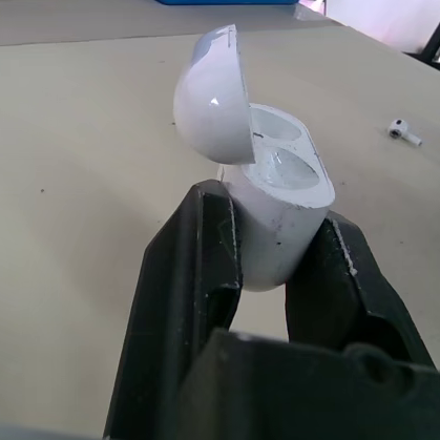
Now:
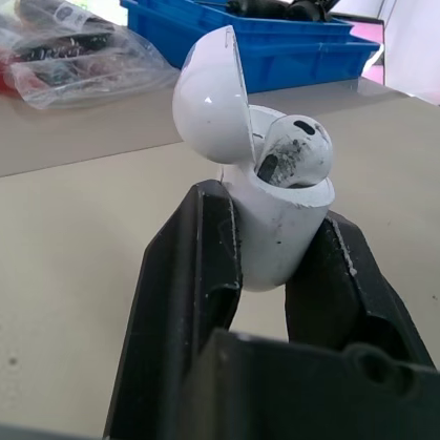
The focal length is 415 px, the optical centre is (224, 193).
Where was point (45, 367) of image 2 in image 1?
out of view
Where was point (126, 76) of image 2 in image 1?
out of view
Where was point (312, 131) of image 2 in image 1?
moved
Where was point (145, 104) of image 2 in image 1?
[69, 2]
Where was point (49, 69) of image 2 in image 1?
out of view
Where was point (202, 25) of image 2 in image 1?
out of view
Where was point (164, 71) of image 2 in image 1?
out of view
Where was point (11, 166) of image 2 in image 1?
out of view
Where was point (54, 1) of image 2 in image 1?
out of view
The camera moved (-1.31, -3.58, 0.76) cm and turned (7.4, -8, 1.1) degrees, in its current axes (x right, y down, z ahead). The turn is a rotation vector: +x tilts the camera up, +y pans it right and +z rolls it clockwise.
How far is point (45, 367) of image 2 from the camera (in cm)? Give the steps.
In image 1: out of view, so can't triangulate
Depth ≈ 16.0 cm
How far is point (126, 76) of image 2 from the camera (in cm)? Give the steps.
In image 1: out of view, so can't triangulate
Depth ≈ 39.5 cm
